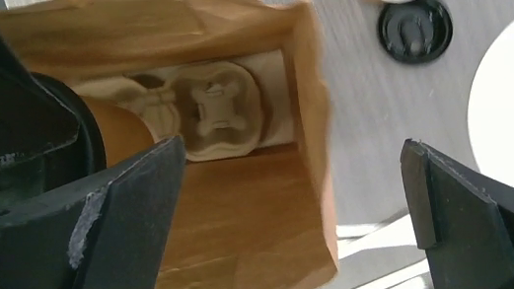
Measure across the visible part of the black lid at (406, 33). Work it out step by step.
Physical size ≈ 8.7 cm
Edge pixels: (379, 39), (450, 24)
Apparent size = √((450 - 379)² + (39 - 24)²) = 73 px
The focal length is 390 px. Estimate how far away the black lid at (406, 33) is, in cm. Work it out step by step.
Distance from the camera = focal length × physical size / apparent size = 390 × 8.7 / 73 = 46.5 cm
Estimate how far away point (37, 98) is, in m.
0.145
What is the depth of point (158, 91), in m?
0.445
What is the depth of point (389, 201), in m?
0.486
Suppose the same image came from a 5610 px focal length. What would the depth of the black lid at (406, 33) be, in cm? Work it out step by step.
Distance from the camera = focal length × physical size / apparent size = 5610 × 8.7 / 73 = 668.6 cm
